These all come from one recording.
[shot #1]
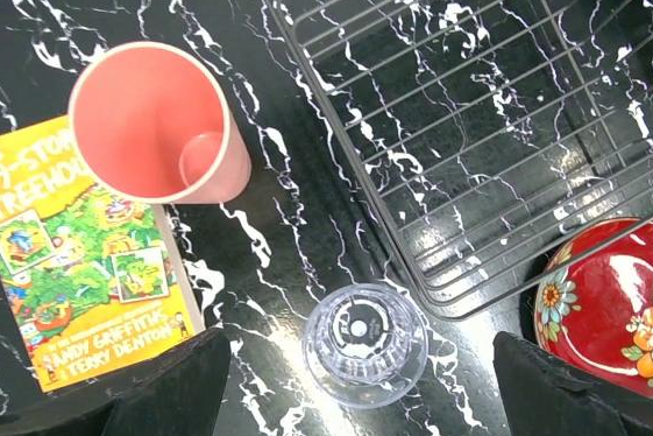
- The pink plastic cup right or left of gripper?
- Left
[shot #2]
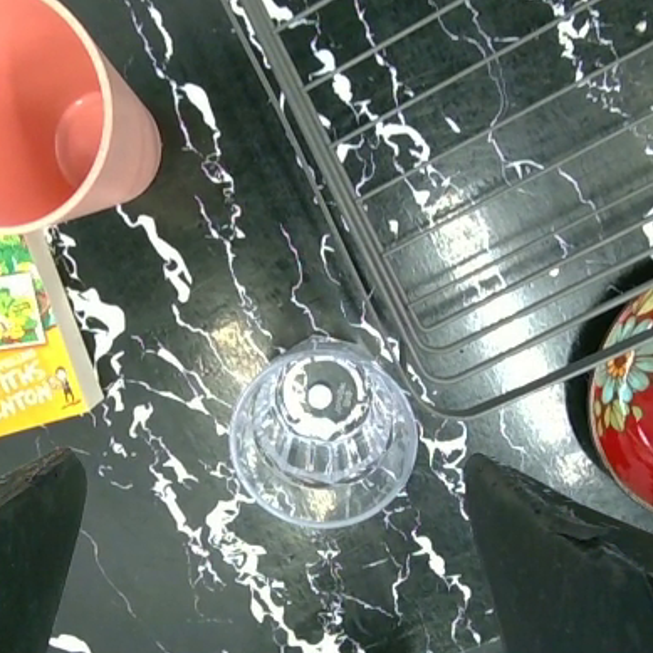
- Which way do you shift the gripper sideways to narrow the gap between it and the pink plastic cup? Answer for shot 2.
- Left
